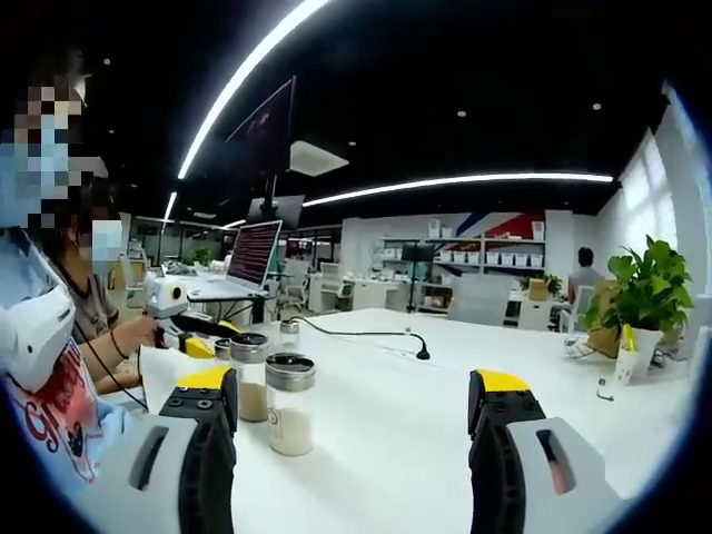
- farther target (the spot at pixel (492, 394), the spot at pixel (452, 156)): spot at pixel (452, 156)
- further back: the spot at pixel (299, 362) or the spot at pixel (180, 194): spot at pixel (180, 194)
- real distance the spot at pixel (353, 376) to the spot at pixel (452, 156) (centimetres): 363.6
- Euclidean the spot at pixel (514, 168)–the spot at pixel (287, 356) (centimetres): 431.8
- the spot at pixel (353, 376) depth (centimetres): 46.5
- the spot at pixel (514, 168) depth from viewpoint (centimetres): 303.3
